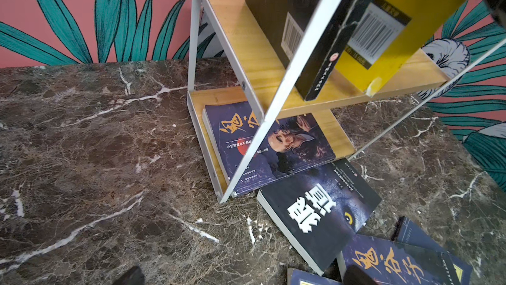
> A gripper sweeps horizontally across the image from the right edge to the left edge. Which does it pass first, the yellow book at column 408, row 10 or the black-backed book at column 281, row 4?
the yellow book
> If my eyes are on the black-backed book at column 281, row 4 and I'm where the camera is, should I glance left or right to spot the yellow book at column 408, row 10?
right
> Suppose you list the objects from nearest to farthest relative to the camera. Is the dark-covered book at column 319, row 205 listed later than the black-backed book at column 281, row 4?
yes
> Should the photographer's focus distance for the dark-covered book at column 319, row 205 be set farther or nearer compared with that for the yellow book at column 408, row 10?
farther
